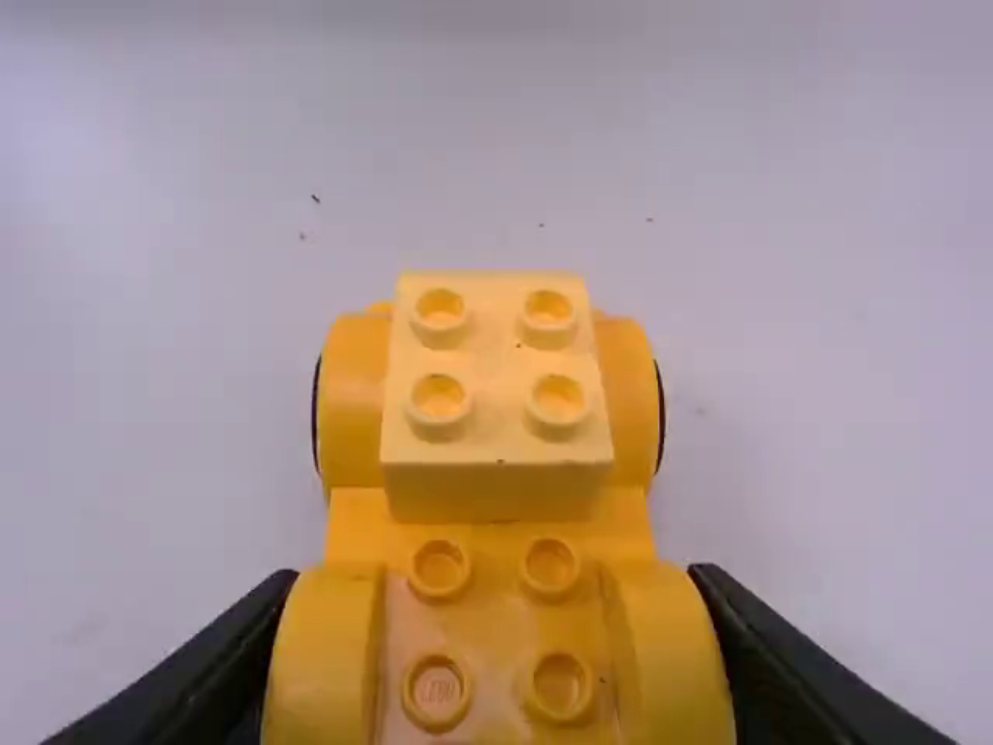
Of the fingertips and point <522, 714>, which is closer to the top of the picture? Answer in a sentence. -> The fingertips are nearer the top of the picture than point <522, 714>.
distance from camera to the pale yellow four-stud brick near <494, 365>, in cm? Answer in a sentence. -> It's about 8.8 cm away.
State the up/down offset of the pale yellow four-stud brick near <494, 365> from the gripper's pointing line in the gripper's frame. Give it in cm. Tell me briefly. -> 3.6 cm up relative to the gripper axis.
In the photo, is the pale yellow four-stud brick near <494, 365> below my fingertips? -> No.
